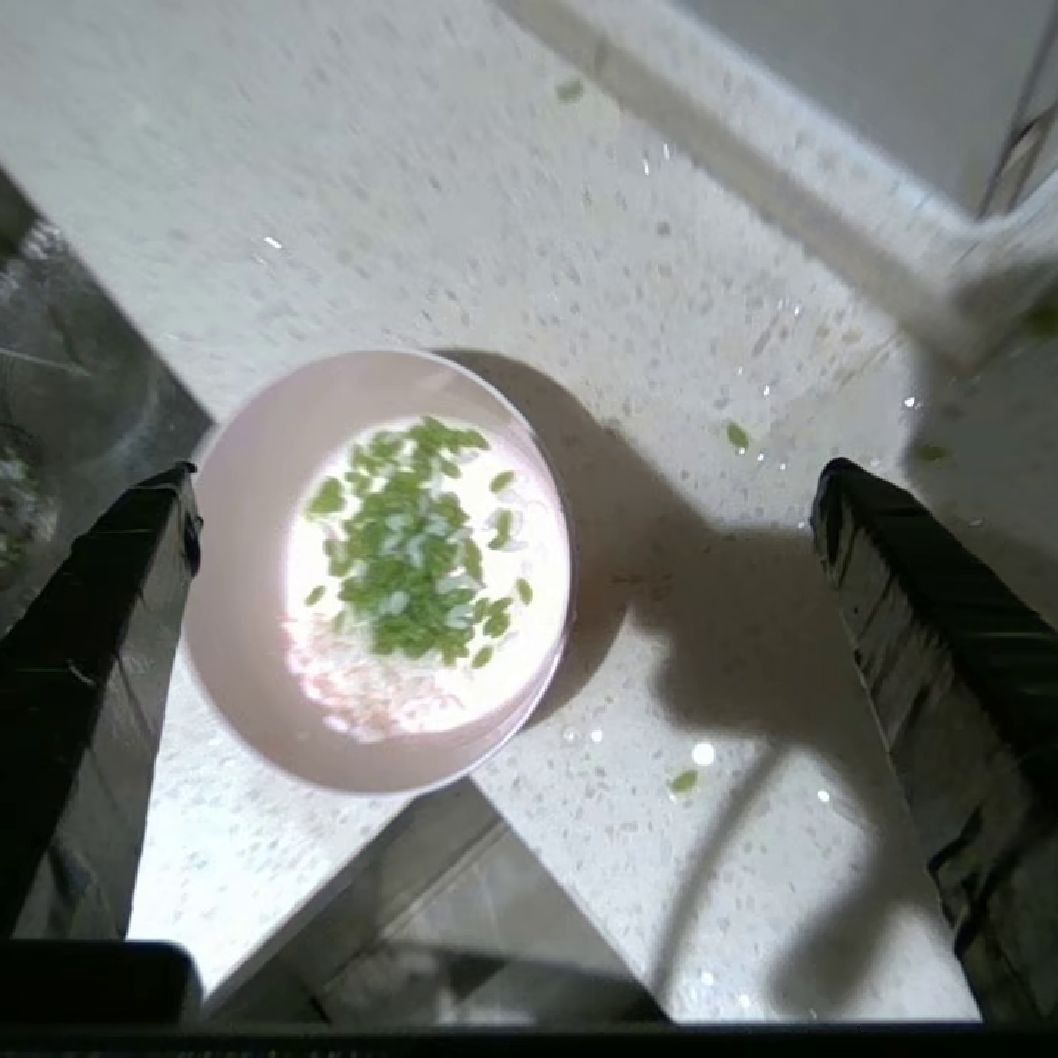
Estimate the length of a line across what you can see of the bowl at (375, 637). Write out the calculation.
Actual span ≈ 13.2 cm
Endpoints: (362, 794), (399, 352)
Span in pixels = √((399 - 362)² + (794 - 352)²) = 444 px
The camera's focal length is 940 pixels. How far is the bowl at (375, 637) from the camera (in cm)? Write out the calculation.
Distance from the camera = focal length · actual span / span in pixels = 940 · 13.2 / 444 = 27.9 cm
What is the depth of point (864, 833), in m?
0.243
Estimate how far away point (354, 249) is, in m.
0.307
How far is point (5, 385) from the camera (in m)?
0.620
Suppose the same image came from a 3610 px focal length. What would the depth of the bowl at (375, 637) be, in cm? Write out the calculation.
Distance from the camera = focal length · actual span / span in pixels = 3610 · 13.2 / 444 = 107.3 cm
